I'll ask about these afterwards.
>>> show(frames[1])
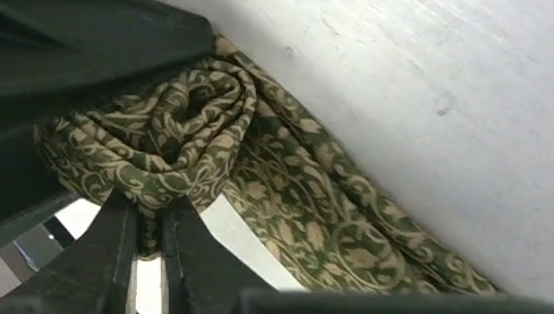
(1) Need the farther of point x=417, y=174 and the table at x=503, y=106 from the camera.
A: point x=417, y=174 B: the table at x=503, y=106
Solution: A
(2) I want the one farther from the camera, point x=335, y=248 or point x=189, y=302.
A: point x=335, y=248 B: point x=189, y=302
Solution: A
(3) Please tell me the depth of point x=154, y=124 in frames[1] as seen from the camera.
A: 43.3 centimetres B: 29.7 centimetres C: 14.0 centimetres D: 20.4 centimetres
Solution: C
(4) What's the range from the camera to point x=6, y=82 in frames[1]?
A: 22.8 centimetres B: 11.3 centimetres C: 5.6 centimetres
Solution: B
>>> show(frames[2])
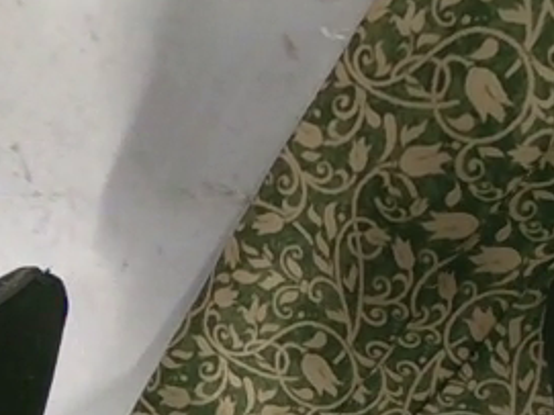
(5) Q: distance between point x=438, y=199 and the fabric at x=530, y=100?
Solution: 2.2 centimetres.
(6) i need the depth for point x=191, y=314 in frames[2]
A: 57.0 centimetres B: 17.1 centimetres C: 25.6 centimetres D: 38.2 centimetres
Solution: B
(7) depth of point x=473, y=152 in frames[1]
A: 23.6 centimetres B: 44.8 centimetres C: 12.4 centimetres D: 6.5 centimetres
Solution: C
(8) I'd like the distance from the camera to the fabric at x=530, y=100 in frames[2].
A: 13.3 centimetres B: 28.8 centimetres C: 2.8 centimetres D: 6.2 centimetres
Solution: A
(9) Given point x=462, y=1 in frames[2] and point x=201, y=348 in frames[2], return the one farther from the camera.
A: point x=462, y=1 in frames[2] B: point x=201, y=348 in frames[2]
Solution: B
